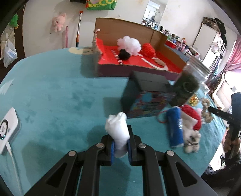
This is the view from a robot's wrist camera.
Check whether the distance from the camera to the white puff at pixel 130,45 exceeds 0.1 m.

yes

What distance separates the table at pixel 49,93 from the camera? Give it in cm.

14.4 cm

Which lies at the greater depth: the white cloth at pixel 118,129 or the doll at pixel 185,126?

the doll

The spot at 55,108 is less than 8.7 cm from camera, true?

no

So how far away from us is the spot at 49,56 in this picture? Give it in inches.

9.4 in

